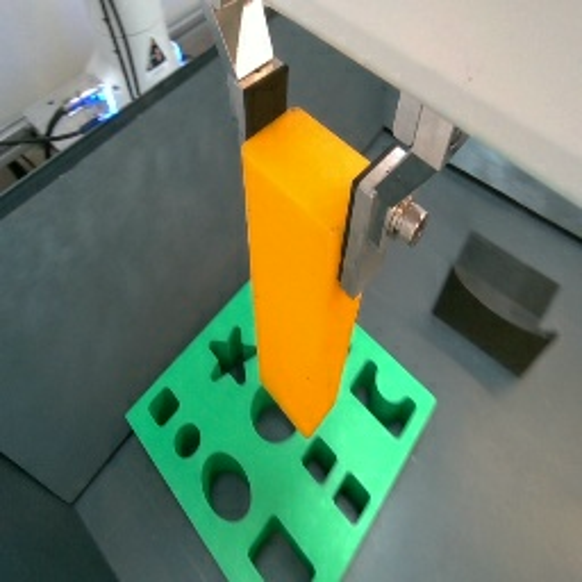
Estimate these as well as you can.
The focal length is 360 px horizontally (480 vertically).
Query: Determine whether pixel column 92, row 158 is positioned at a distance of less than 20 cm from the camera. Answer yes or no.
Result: No
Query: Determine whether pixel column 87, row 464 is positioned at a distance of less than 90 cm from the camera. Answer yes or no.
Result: Yes
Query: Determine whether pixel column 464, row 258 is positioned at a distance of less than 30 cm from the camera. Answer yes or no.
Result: No
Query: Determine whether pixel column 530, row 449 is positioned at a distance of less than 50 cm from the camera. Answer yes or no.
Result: Yes
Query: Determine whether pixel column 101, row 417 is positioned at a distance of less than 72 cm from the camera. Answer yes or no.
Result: Yes
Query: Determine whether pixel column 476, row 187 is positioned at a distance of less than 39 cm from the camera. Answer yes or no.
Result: No
